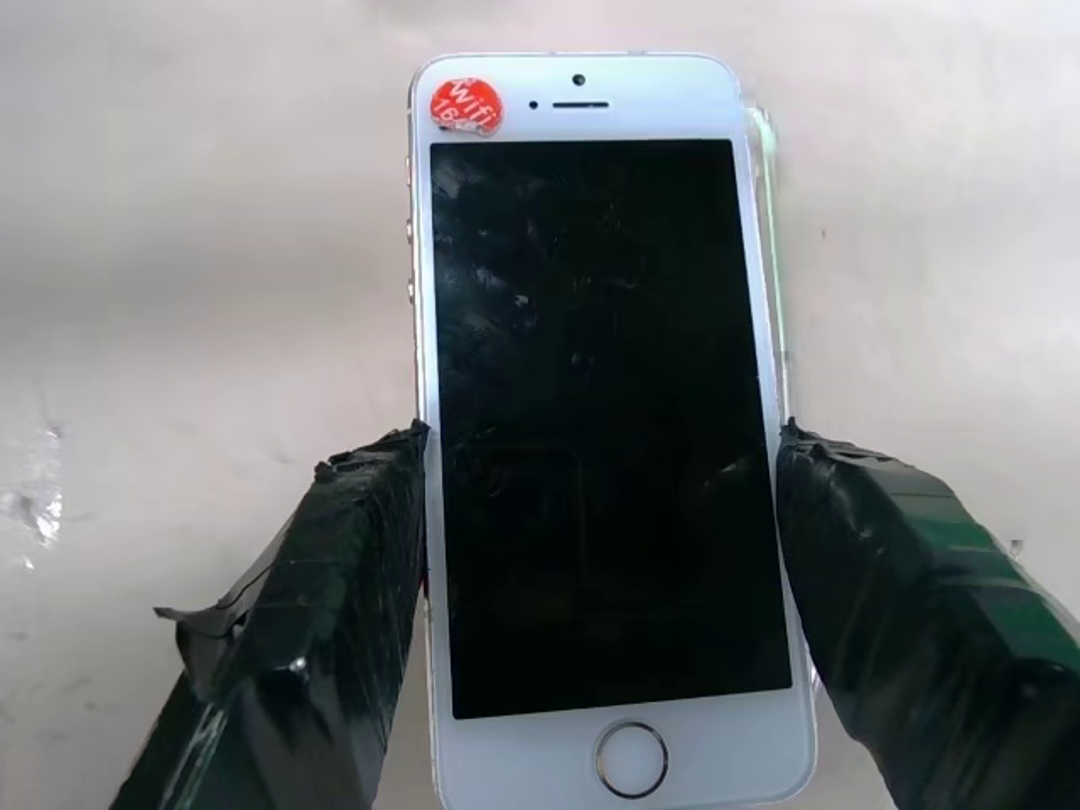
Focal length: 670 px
Q1. distance from camera to the red round sticker at (464,105)? Measure in centimeters. A rough figure will do. Just the number.
A1. 11

